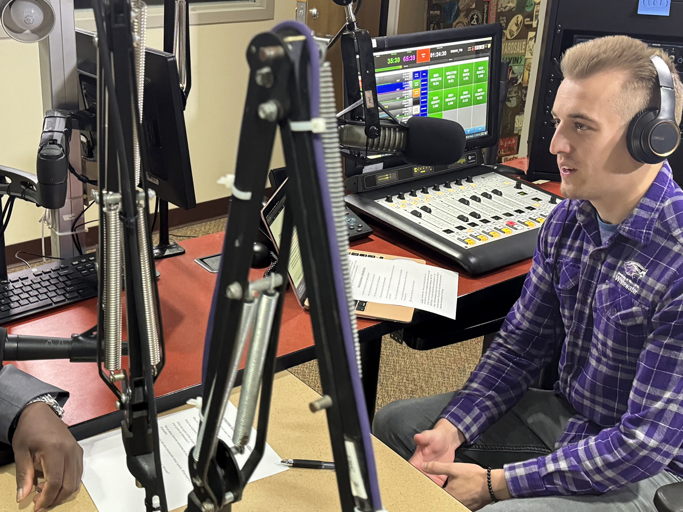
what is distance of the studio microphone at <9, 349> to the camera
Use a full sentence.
The image puts the studio microphone at <9, 349> at a depth of 0.97 m.
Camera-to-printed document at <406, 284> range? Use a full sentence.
From where the picture was taken, the printed document at <406, 284> is about 1.75 m away.
